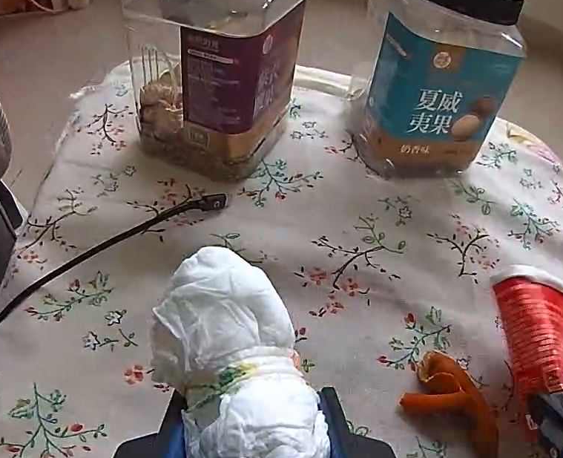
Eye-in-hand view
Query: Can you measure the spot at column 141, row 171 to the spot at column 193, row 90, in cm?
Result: Approximately 7.9 centimeters.
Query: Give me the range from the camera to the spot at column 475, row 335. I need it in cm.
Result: Close to 25.5 centimeters.
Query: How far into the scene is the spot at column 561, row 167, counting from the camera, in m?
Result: Looks like 0.386 meters.
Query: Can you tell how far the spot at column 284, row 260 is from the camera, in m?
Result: It's 0.269 meters away.
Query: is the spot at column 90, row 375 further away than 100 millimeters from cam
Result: Yes
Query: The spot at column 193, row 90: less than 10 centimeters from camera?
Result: No
